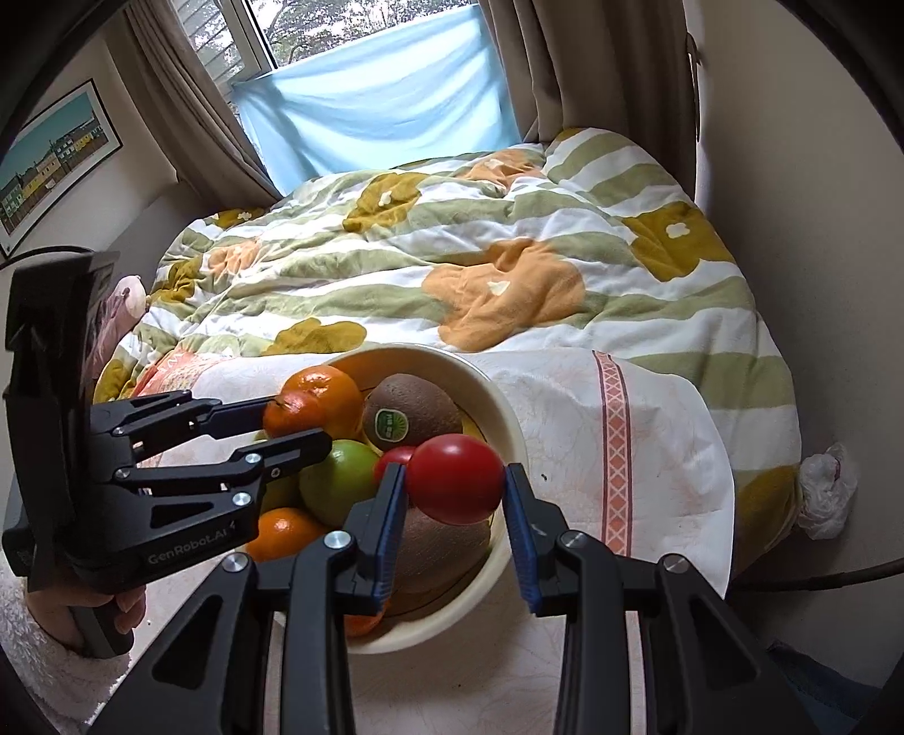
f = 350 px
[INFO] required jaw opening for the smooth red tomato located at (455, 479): 3.2 cm.
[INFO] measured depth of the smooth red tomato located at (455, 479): 10.3 cm.
